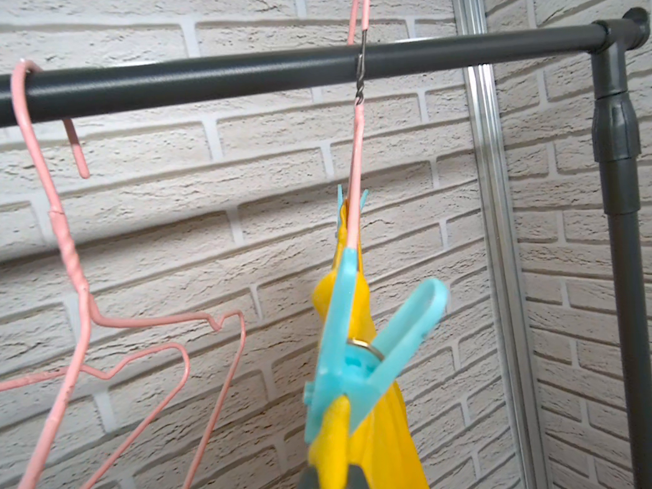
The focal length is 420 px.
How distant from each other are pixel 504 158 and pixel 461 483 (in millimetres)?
498

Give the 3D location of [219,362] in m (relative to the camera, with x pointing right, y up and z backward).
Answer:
(-0.122, -0.127, -0.489)

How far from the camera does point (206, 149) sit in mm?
462

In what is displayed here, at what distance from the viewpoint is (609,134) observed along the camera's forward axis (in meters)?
0.339

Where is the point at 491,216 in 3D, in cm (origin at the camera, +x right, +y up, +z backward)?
(26.8, 4.3, -67.1)

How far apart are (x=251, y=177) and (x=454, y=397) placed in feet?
1.510

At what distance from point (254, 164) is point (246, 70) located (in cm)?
29.1

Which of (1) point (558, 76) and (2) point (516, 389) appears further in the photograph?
(2) point (516, 389)

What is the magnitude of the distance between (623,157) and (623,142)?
0.037ft

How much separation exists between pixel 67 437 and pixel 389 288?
40.8 centimetres

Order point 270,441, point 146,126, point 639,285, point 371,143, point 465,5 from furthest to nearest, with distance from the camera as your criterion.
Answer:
1. point 465,5
2. point 371,143
3. point 270,441
4. point 146,126
5. point 639,285

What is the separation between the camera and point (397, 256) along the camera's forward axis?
23.93 inches

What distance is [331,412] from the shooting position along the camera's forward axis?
0.086 m

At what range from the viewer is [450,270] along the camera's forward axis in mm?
659

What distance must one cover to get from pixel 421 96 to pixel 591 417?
52.9cm

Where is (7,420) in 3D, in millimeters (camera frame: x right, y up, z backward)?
(-294, -152, -395)

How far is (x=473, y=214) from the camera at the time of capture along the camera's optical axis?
680mm

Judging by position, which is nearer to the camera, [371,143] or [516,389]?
[371,143]

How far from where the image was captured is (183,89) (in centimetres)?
19.4

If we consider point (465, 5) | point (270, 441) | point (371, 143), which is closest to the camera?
point (270, 441)

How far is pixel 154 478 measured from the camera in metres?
0.462

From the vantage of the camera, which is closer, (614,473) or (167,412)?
(167,412)

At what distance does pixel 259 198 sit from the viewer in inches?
19.58
